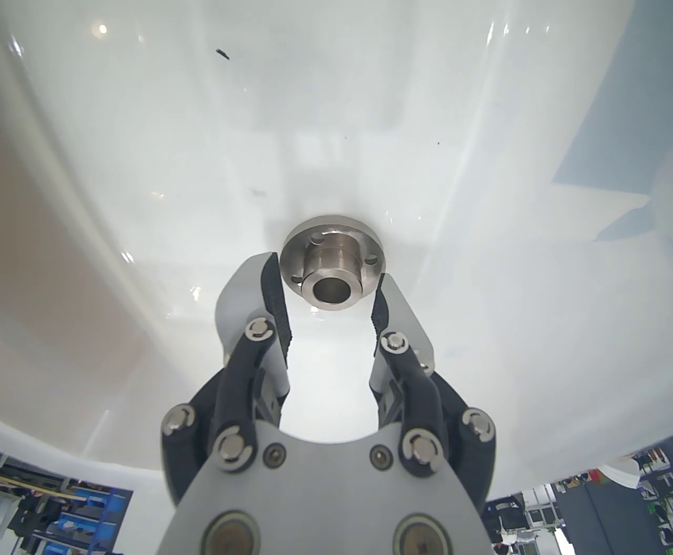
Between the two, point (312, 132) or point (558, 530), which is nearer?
point (312, 132)

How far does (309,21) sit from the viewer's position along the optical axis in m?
0.075

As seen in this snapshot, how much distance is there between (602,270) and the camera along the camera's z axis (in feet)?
0.475

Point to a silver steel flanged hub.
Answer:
[331, 238]

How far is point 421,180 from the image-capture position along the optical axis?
11.0 cm

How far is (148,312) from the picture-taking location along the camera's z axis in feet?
0.566

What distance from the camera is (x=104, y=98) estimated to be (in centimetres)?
8.9

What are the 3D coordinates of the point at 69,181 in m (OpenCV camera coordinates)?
(-0.123, -0.047, 0.111)

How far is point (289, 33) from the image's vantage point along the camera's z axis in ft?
0.254

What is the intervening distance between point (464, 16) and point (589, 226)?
0.120 m

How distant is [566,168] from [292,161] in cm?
12.0

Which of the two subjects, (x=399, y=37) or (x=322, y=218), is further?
(x=322, y=218)

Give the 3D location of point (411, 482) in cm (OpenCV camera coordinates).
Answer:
(1.9, 4.5, 5.4)

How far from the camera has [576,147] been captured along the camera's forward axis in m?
0.096

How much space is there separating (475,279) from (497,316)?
1.84 inches

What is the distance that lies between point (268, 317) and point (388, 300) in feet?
0.167

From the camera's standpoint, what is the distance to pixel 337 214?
12.2cm

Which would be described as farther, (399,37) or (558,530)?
(558,530)
